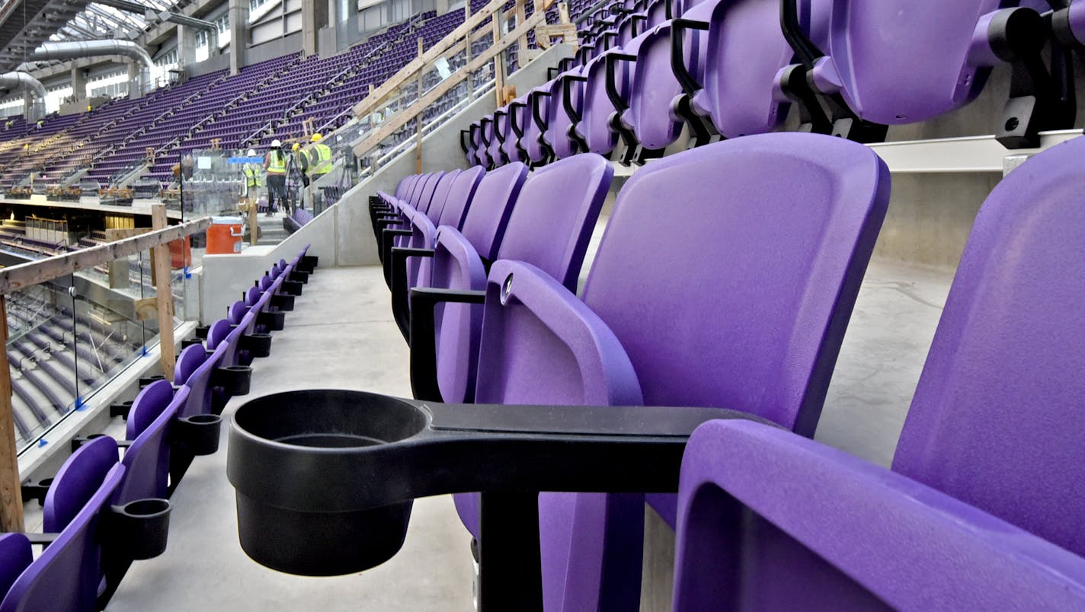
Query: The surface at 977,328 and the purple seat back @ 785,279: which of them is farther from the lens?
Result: the purple seat back @ 785,279
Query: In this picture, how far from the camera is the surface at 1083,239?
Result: 104.3 cm
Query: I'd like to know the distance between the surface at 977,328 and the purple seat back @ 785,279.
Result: 29.6 cm
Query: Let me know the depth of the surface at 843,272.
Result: 126.7 cm
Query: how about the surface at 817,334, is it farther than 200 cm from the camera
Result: nope
